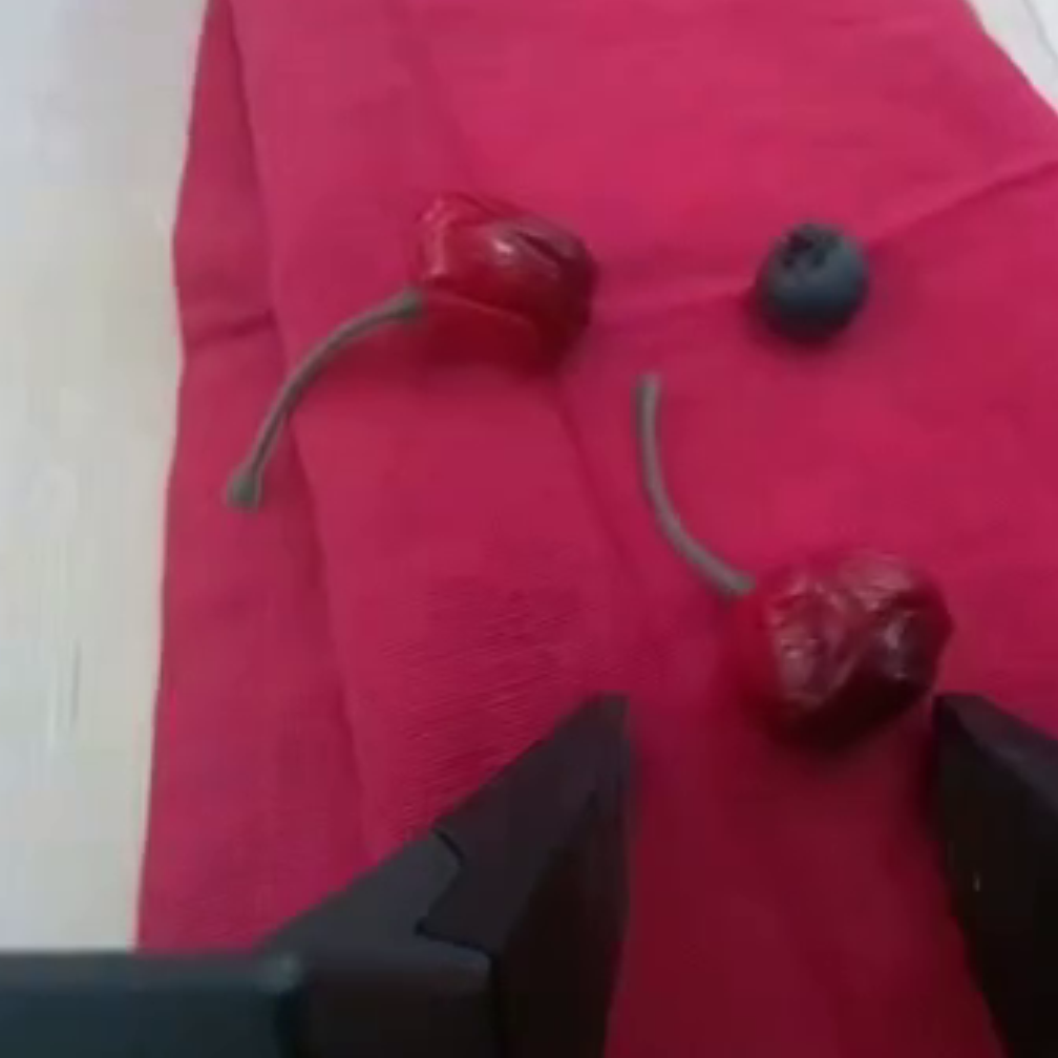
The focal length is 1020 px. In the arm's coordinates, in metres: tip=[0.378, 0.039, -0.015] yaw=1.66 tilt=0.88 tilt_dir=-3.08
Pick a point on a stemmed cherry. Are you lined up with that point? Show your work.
Stemmed cherry: pixel (839, 640)
Spot straight below the gripper: (782, 728)
Error right in the picture: about 0.006 m
Error up in the picture: about 0.007 m
Picture right, in the arm's axes = (cos(yaw), sin(yaw)) = (cos(1.66), sin(1.66)) = (-0.089, 0.996)
Picture up, in the arm's axes = (-sin(yaw), cos(yaw)) = (-0.996, -0.089)
Move = error right * picture right + error up * picture up = 0.006 * (-0.089, 0.996) + 0.007 * (-0.996, -0.089) = (-0.008, 0.005) m
Target = tip + move = (0.378, 0.039) + (-0.008, 0.005) = (0.370, 0.044) m
Length of the move = sqrt((-0.008)^2 + 0.005^2) = 0.009 m
Lined up (within 0.02 m)? 0.009 < 0.02, so yes
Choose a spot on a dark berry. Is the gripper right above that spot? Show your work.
Dark berry: pixel (810, 281)
Spot straight below the gripper: (782, 728)
Error right in the picture: about 0.006 m
Error up in the picture: about 0.060 m
Picture right, in the arm's axes = (cos(yaw), sin(yaw)) = (cos(1.66), sin(1.66)) = (-0.089, 0.996)
Picture up, in the arm's axes = (-sin(yaw), cos(yaw)) = (-0.996, -0.089)
Move = error right * picture right + error up * picture up = 0.006 * (-0.089, 0.996) + 0.060 * (-0.996, -0.089) = (-0.060, 0.001) m
Target = tip + move = (0.378, 0.039) + (-0.060, 0.001) = (0.318, 0.040) m
Length of the move = sqrt((-0.060)^2 + 0.001^2) = 0.060 m
Lined up (within 0.02 m)? 0.060 >= 0.02, so no
